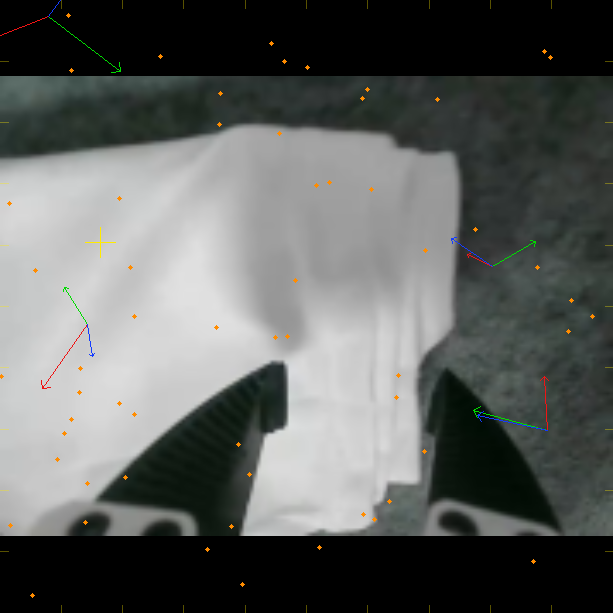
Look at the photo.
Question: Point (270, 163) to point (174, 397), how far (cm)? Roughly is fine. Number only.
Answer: 9

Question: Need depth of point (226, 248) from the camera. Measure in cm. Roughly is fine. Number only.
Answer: 12

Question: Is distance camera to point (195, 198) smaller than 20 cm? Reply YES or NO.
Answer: YES

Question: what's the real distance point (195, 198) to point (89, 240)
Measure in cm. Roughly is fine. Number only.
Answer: 3

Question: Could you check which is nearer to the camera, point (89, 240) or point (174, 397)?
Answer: point (89, 240)

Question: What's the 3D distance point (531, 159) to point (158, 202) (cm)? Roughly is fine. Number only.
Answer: 10

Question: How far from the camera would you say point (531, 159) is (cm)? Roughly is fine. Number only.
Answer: 12

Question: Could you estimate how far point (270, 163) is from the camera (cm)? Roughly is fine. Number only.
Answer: 12

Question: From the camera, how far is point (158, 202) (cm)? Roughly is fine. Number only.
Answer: 12

